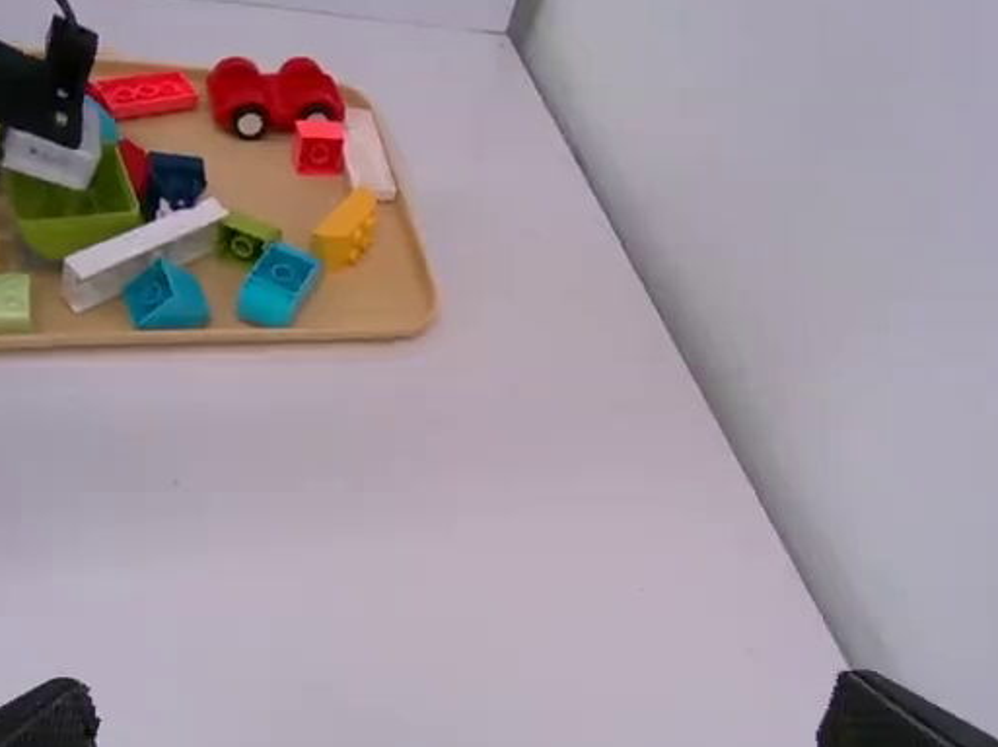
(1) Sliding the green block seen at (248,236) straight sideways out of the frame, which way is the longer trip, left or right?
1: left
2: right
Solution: 2
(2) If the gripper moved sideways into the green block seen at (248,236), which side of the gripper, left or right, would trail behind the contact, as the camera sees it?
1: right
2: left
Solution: 1
